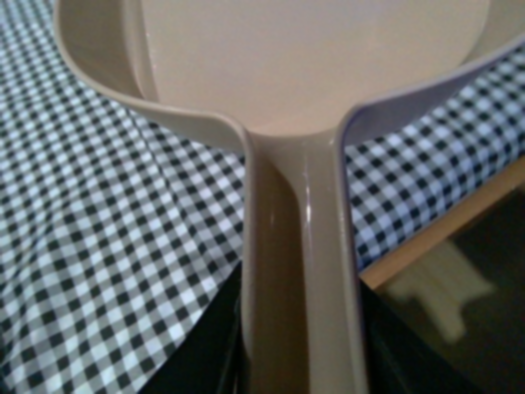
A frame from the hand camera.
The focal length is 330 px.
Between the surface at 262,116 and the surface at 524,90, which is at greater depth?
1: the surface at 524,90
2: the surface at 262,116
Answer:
1
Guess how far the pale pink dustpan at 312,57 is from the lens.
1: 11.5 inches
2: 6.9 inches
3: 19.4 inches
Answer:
2
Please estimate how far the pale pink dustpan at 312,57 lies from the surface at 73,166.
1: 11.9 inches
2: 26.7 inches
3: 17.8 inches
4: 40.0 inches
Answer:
1
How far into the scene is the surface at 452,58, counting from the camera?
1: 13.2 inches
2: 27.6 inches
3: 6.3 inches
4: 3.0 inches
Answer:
3
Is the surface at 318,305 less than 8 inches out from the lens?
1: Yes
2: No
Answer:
1
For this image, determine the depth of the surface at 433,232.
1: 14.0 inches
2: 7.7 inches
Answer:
1
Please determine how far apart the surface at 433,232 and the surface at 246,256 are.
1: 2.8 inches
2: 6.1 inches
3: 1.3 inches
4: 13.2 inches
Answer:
4
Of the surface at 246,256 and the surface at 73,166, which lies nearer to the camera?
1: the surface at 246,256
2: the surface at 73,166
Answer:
1
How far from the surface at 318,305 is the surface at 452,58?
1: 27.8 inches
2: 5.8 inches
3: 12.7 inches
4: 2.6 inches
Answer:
2
